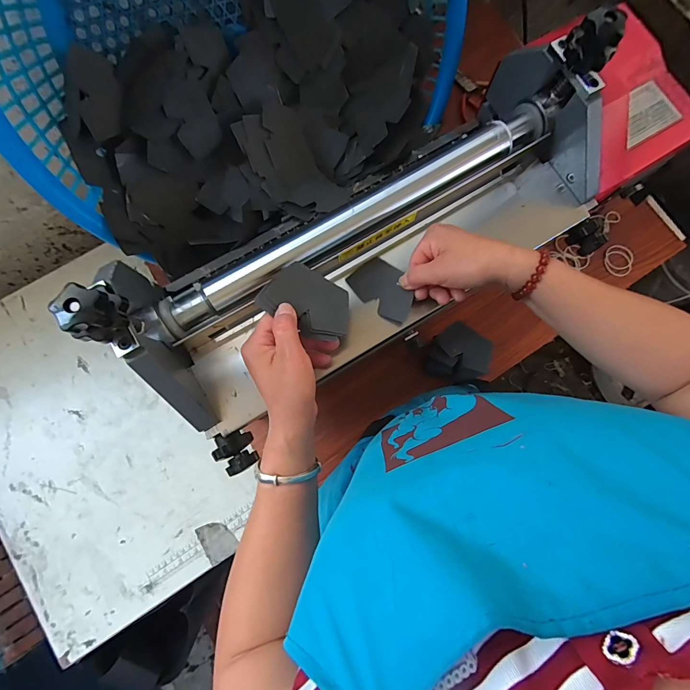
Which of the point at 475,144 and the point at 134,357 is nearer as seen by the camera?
the point at 134,357

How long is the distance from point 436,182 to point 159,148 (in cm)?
34.3

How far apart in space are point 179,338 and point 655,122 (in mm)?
640

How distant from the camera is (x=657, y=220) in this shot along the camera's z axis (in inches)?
25.21

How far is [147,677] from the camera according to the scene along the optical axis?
22.47 inches

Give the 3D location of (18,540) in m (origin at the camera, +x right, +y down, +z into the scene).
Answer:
(-0.479, 0.287, 0.568)

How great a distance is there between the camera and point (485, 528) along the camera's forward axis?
18.7cm

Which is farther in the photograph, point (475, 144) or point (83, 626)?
point (83, 626)

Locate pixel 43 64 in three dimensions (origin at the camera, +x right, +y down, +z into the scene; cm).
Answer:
(-31.9, -29.8, 40.2)

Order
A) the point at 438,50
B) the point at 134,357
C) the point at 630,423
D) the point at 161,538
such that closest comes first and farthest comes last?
1. the point at 630,423
2. the point at 134,357
3. the point at 438,50
4. the point at 161,538

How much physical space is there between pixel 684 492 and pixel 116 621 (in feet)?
2.294

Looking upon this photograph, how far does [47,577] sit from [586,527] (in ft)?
2.344

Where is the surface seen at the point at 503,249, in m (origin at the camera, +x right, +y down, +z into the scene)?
(0.146, -0.088, 0.333)

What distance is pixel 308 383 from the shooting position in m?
0.329

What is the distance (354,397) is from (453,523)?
0.436 m

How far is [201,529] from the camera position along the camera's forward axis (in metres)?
0.572

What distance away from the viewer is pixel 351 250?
1.328ft

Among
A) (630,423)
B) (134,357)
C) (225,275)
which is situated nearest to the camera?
(630,423)

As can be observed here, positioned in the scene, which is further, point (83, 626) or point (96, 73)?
point (83, 626)

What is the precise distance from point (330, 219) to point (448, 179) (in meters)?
0.145

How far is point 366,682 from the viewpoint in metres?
0.163

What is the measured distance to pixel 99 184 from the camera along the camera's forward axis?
0.459m

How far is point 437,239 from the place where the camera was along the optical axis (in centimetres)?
36.1
